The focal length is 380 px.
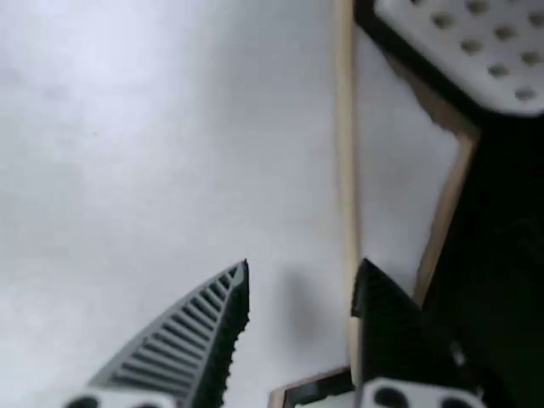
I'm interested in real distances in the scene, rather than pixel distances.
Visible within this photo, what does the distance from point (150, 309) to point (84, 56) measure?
0.10m

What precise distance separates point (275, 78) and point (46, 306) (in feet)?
0.45

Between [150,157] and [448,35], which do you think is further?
[150,157]

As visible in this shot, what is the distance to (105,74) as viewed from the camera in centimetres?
13.0

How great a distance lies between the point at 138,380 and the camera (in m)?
0.08

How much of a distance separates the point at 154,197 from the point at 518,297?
14.3 centimetres

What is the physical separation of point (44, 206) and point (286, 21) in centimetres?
11.3

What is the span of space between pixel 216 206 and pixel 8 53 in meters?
0.09

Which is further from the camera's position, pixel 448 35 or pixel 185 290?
pixel 185 290

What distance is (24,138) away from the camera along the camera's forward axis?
0.14 metres

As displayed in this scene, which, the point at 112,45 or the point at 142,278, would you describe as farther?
the point at 142,278

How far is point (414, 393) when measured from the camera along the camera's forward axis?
7.4 cm

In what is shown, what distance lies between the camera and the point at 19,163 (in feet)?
0.47

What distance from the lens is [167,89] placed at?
0.13m

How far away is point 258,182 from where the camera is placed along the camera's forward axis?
0.463ft

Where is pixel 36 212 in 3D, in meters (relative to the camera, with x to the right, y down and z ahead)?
(-0.092, 0.003, 0.150)

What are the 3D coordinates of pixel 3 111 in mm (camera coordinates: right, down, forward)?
(-96, -33, 136)

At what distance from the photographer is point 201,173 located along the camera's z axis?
5.54 inches

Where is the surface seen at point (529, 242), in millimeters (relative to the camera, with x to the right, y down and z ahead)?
(91, 14, 137)

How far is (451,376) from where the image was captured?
0.08 meters

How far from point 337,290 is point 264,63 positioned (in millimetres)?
91
